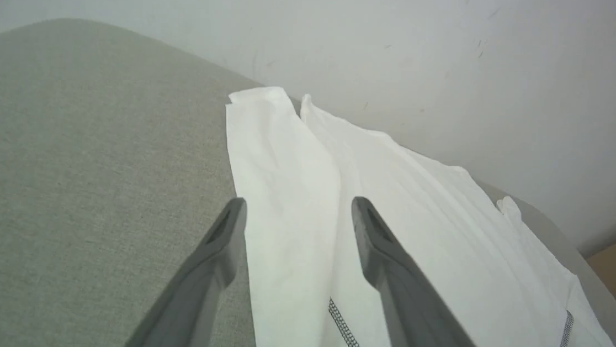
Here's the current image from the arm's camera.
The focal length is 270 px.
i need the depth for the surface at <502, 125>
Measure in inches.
24.7 inches from the camera.
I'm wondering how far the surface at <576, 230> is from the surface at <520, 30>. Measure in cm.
I'd say 79.1 centimetres.
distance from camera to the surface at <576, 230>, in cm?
It's roughly 88.4 centimetres from the lens.
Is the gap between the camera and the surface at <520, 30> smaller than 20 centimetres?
no
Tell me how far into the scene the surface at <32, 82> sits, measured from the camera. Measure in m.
Approximately 0.250 metres.
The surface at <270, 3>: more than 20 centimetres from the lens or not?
yes
